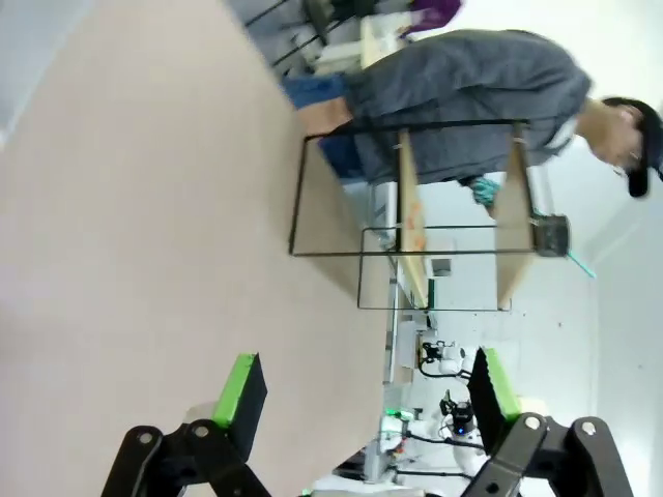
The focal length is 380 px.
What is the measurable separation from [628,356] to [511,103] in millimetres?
2934

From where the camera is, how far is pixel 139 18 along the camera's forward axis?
24.8 centimetres

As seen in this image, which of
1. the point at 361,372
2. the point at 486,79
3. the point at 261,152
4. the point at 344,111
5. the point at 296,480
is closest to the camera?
the point at 261,152

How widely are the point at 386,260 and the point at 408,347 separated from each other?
117.5 cm

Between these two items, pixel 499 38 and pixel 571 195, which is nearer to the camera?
pixel 499 38

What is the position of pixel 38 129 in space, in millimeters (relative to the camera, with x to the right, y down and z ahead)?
(-184, -78, 174)

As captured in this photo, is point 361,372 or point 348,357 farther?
point 361,372

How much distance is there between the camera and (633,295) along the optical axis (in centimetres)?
236.0

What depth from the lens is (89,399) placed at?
0.670 ft

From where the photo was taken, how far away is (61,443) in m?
0.17

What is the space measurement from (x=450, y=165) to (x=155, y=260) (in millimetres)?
685

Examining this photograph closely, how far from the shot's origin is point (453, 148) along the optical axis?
0.75m

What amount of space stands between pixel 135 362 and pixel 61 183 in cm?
14.2

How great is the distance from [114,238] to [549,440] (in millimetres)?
277

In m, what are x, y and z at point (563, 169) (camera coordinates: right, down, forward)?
(1.712, -0.627, 2.360)

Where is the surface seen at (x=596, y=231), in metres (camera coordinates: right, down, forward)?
(2.475, -0.212, 2.894)

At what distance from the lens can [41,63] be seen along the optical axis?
0.552 ft

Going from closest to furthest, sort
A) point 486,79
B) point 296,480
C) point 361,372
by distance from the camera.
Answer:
point 296,480, point 486,79, point 361,372

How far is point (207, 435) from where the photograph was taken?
91 mm

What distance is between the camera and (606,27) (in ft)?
4.96

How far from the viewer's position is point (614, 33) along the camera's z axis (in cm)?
151.6

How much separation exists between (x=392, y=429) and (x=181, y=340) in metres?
2.01

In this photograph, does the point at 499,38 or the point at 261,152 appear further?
the point at 499,38
